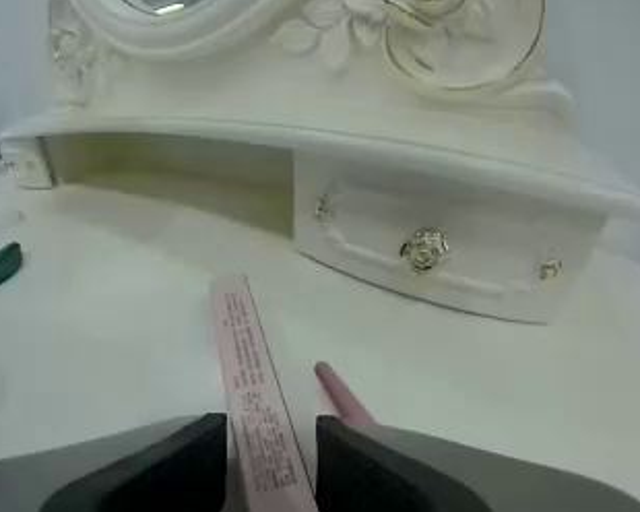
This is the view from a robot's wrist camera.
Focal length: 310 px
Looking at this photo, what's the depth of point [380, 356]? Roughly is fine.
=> Measured from the camera, point [380, 356] is 6 in away.
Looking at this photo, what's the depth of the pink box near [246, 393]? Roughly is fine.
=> Measured from the camera, the pink box near [246, 393] is 4 in away.
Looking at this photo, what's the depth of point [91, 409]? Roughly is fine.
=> Measured from the camera, point [91, 409] is 4 in away.
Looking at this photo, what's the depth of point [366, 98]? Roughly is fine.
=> Measured from the camera, point [366, 98] is 10 in away.
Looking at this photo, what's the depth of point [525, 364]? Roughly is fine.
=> Measured from the camera, point [525, 364] is 6 in away.
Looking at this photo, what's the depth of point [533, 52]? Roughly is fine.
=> Measured from the camera, point [533, 52] is 7 in away.
